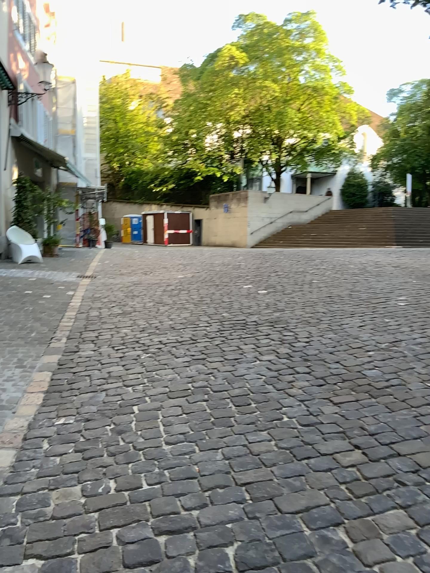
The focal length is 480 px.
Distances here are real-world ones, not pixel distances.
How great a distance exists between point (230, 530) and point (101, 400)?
1.64 m

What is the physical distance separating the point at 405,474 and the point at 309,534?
71 centimetres

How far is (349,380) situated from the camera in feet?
12.0

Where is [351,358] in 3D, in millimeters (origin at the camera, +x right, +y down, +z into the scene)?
(1211, 687, 4188)

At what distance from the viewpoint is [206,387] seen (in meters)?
3.59

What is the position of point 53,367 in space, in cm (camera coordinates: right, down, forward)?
(-138, 75, 410)

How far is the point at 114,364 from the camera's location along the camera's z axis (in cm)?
414

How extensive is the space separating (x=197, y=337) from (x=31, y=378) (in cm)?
168

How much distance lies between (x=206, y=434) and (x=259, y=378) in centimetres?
101

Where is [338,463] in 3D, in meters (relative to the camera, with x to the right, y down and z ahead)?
(0.65, 0.96, 2.49)

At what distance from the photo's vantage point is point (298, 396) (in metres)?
3.40

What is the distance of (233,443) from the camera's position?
2730mm

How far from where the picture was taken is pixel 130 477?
2.39 metres

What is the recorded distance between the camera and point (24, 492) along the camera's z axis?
2283mm

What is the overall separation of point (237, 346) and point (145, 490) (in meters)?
2.39

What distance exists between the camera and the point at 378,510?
211 cm

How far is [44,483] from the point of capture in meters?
2.35
